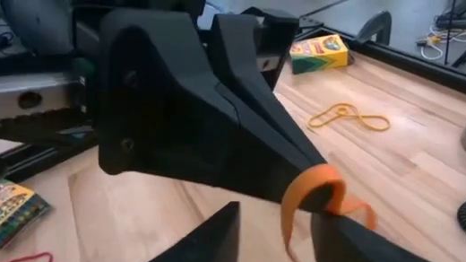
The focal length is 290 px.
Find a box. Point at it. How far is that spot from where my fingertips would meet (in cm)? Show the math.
Where the fingertips would meet: pixel (281, 212), depth ~ 10.9 cm
Box: pixel (319, 53), depth ~ 49.7 cm
Forward = object depth - fingertip depth = 49.7 - 10.9 = 38.8 cm
Right of the fingertips ~ 10.3 cm
Down from the fingertips ~ -20.7 cm
Distance = sqrt(forward**2 + right**2 + down**2) = sqrt(38.8**2 + 10.3**2 + (-20.7)**2) = 45.2 cm
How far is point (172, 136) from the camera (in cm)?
10.5
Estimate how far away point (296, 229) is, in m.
0.299
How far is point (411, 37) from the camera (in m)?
2.242
